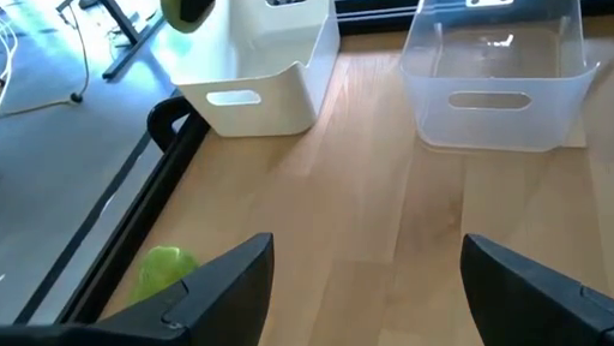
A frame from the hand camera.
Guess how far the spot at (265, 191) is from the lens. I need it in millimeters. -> 375 mm.
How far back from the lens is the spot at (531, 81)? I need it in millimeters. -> 252 mm.
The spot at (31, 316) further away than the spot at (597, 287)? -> Yep.
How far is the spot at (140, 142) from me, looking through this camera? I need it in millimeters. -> 2008 mm.
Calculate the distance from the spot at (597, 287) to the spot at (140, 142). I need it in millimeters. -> 2057 mm.
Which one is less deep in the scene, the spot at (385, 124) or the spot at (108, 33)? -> The spot at (385, 124).
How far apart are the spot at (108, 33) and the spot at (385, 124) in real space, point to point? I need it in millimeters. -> 3197 mm.
